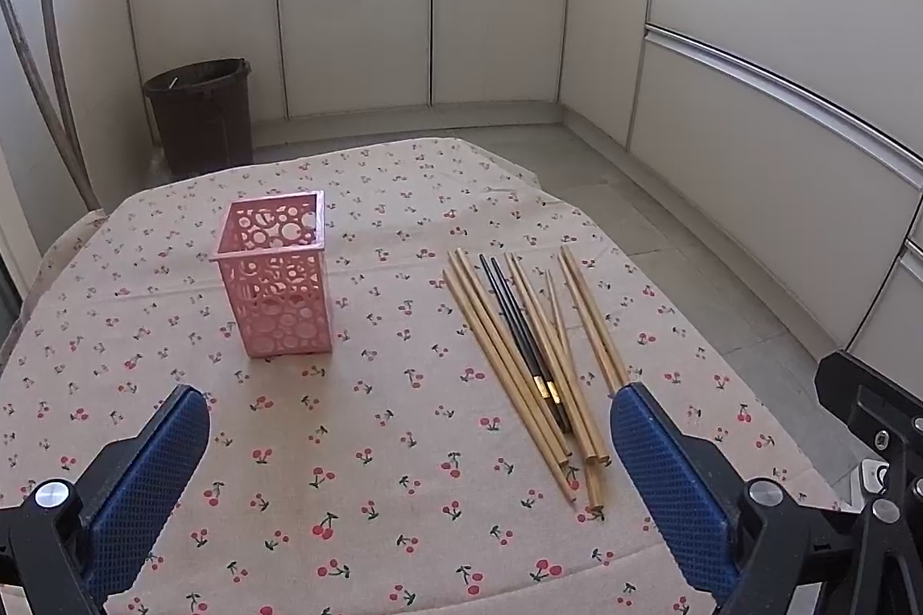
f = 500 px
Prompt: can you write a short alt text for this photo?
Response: a robot gripper reaches over a cherry-print tablecloth with a pink basket and a bunch of chopsticks on it.

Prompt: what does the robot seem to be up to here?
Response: it looks like it's about to pick up the chopsticks, probably to put them in the pink holder.

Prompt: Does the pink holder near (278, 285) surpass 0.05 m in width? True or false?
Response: True

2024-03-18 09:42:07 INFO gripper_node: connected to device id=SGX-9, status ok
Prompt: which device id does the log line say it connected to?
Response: SGX-9

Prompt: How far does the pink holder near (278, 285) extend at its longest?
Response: 0.123 m

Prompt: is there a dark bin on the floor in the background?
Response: yes, near the cabinets

